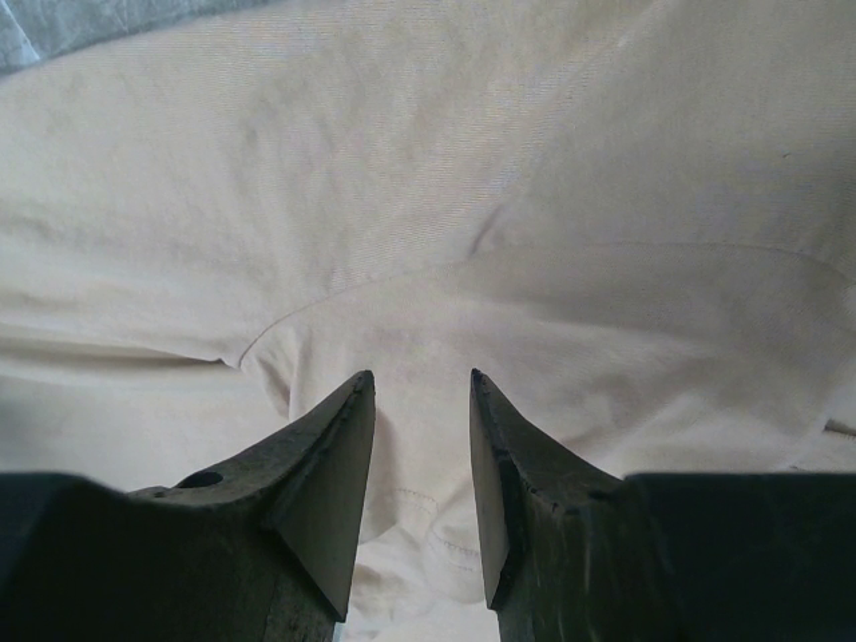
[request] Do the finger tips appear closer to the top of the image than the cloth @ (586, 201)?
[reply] nope
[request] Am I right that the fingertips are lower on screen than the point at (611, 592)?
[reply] nope
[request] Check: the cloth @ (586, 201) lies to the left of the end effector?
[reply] nope
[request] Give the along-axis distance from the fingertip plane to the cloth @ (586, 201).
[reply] 4.1 centimetres
